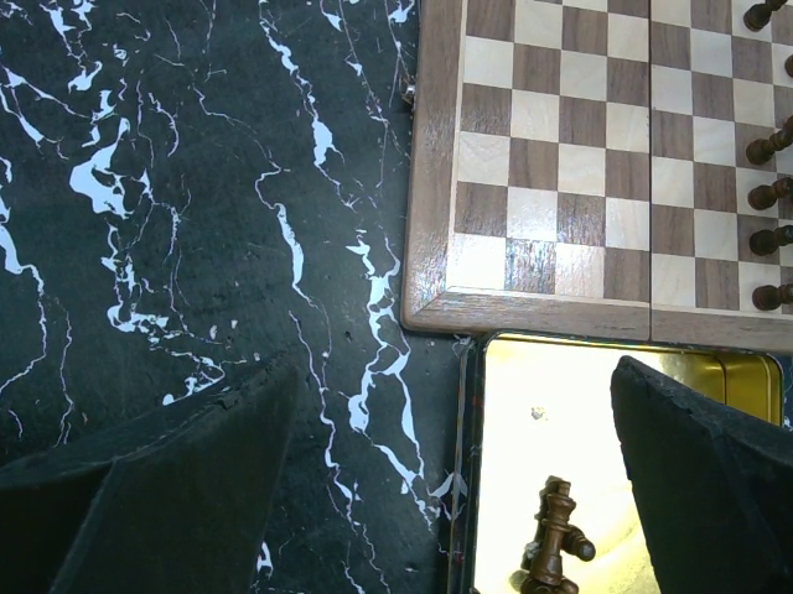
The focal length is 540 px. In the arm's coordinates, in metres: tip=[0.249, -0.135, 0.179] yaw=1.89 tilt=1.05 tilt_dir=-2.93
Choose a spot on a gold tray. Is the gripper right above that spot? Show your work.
Gold tray: pixel (549, 433)
Going straight down, the gripper lands at: (406, 377)
Gap right in the picture ≈ 0.084 m
Gap up in the picture ≈ -0.032 m
Picture right, in the arm's axes = (cos(yaw), sin(yaw)) = (cos(1.89), sin(1.89)) = (-0.314, 0.949)
Picture up, in the arm's axes = (-sin(yaw), cos(yaw)) = (-0.949, -0.314)
Move = gap right × picture right + gap up × picture up = 0.084 × (-0.314, 0.949) + (-0.032) × (-0.949, -0.314) = (0.004, 0.090) m
Goal = tip + move = (0.249, -0.135) + (0.004, 0.090) = (0.253, -0.045) m
Length of the move = √(0.004² + 0.090²) = 0.090 m
Lined up (within 0.02 m)? 0.090 ≥ 0.02, so no
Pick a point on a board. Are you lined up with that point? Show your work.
Board: pixel (596, 102)
Going straight down, the gripper lands at: (406, 377)
Gap right in the picture ≈ 0.111 m
Gap up in the picture ≈ 0.167 m
Picture right, in the arm's axes = (cos(yaw), sin(yaw)) = (cos(1.89), sin(1.89)) = (-0.314, 0.949)
Picture up, in the arm's axes = (-sin(yaw), cos(yaw)) = (-0.949, -0.314)
Move = gap right × picture right + gap up × picture up = 0.111 × (-0.314, 0.949) + 0.167 × (-0.949, -0.314) = (-0.193, 0.053) m
Goal = tip + move = (0.249, -0.135) + (-0.193, 0.053) = (0.056, -0.082) m
Length of the move = √((-0.193)² + 0.053²) = 0.200 m
Lined up (within 0.02 m)? 0.200 ≥ 0.02, so no
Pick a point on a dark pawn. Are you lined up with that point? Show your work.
Dark pawn: pixel (767, 240)
Going straight down, the gripper lands at: (406, 377)
Gap right in the picture ≈ 0.211 m
Gap up in the picture ≈ 0.081 m
Picture right, in the arm's axes = (cos(yaw), sin(yaw)) = (cos(1.89), sin(1.89)) = (-0.314, 0.949)
Picture up, in the arm's axes = (-sin(yaw), cos(yaw)) = (-0.949, -0.314)
Move = gap right × picture right + gap up × picture up = 0.211 × (-0.314, 0.949) + 0.081 × (-0.949, -0.314) = (-0.143, 0.175) m
Goal = tip + move = (0.249, -0.135) + (-0.143, 0.175) = (0.106, 0.040) m
Length of the move = √((-0.143)² + 0.175²) = 0.226 m
Lined up (within 0.02 m)? 0.226 ≥ 0.02, so no
